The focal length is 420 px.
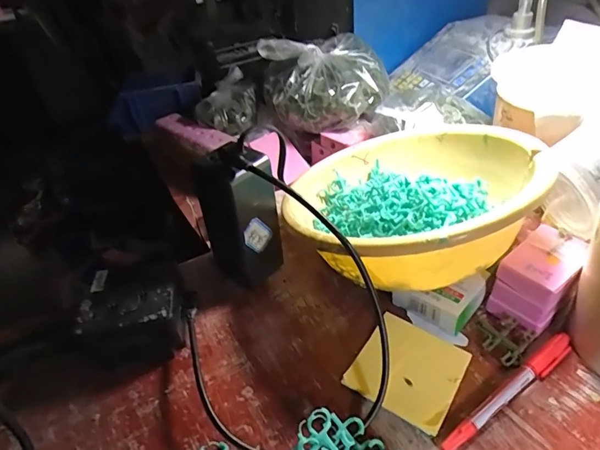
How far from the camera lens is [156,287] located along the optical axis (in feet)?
1.139

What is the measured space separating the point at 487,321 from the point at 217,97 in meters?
0.458

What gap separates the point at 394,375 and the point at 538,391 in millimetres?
102

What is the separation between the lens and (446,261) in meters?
0.305

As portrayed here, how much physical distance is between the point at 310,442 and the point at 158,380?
14.0 cm

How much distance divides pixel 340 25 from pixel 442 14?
204mm

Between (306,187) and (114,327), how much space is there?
0.225 meters

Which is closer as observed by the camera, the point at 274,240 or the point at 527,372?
the point at 527,372

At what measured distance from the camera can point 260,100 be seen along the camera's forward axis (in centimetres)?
58.0

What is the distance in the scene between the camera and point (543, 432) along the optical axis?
282 mm

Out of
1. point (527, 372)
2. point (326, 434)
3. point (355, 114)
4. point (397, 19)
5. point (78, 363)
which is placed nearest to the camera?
point (326, 434)

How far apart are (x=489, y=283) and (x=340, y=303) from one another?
129mm

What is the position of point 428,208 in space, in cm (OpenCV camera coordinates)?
(10.5, -1.3, 34.0)

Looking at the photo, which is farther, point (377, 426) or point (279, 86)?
point (279, 86)

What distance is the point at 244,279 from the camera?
1.332 feet

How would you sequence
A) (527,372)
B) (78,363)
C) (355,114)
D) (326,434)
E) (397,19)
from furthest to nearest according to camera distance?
(397,19), (355,114), (78,363), (527,372), (326,434)

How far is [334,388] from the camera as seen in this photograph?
1.046 ft

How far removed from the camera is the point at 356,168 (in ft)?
1.542

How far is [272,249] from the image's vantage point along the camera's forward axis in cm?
40.0

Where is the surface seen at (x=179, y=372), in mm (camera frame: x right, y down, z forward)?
(-98, 121, 340)

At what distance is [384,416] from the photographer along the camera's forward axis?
29.6 cm

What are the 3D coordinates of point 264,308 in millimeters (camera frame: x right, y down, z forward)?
(-33, 78, 389)
